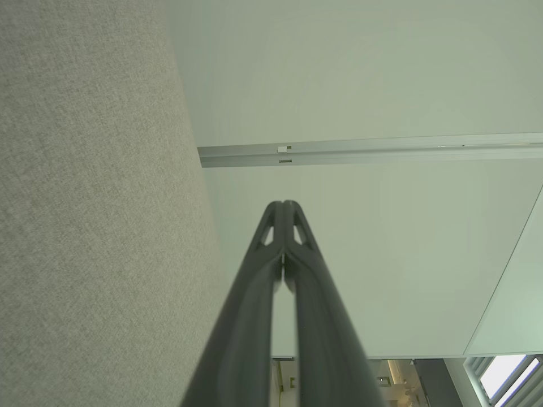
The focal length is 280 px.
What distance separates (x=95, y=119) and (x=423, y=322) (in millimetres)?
1258

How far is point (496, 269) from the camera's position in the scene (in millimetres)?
922

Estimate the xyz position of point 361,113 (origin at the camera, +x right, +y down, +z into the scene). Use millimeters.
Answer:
(221, -222, 662)

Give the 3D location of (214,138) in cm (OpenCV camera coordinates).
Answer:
(-14.9, -17.3, 72.4)

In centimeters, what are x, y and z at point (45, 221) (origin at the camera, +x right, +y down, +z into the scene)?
(-13.0, 1.0, 15.6)

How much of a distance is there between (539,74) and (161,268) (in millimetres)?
884

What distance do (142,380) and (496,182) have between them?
917 mm

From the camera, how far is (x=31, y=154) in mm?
147

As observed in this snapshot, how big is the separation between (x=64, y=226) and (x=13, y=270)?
3.7cm

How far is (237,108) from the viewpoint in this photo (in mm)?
675

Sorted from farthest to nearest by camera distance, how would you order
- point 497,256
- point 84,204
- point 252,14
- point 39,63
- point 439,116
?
1. point 497,256
2. point 439,116
3. point 252,14
4. point 84,204
5. point 39,63

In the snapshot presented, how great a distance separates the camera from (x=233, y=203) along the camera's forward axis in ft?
2.780

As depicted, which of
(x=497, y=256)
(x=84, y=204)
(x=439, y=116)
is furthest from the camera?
(x=497, y=256)

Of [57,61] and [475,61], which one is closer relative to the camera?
[57,61]

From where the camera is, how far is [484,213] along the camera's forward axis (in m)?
0.803

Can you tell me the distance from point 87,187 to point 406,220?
848mm

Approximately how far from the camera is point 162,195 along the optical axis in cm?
29.0

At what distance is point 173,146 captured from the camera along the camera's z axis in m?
0.321

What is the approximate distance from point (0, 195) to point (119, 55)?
15.0 centimetres

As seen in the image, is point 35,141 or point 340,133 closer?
point 35,141

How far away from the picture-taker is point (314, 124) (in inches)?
26.95

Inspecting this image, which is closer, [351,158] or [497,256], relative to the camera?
[351,158]

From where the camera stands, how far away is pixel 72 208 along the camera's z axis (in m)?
0.175
